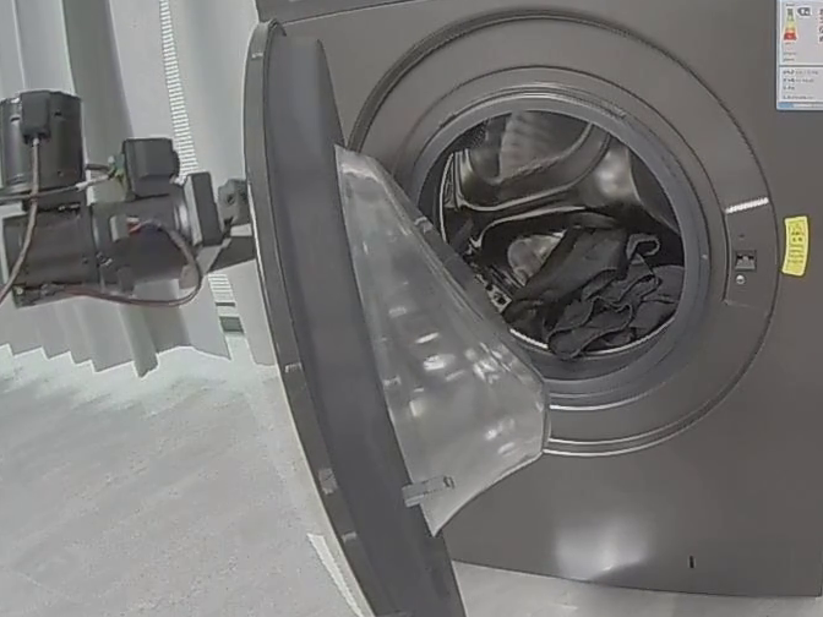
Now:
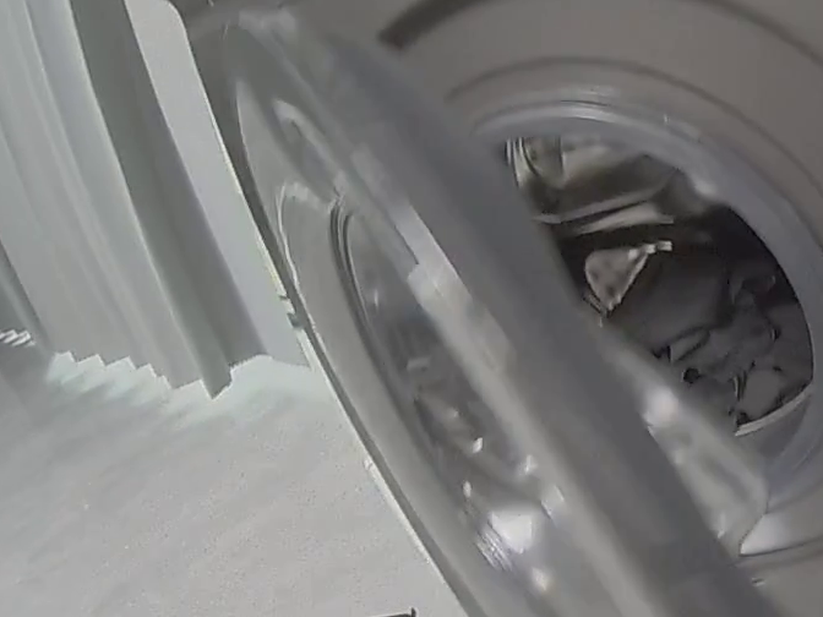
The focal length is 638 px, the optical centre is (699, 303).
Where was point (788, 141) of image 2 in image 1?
[673, 120]
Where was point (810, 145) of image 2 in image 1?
[686, 122]
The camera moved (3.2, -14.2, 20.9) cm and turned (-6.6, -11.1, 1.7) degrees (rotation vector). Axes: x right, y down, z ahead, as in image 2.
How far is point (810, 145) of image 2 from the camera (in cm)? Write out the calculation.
In image 1: (686, 122)
Lens distortion: small
Without the rotation = (686, 122) rotated by (6.6, 11.1, -1.7) degrees = (806, 35)
Parallax in y = 35 − 145 = -110 px
Pixels from centre = 35 − 303 = -268 px
Depth = (focal length × move down − pixels from centre × move ahead) / parallax = (638 × (-14.2) − (-268) × 20.9) / (-110) = (-9059.6 − (-5601.2)) / (-110) = -3458.4 / (-110) = 31.4 cm
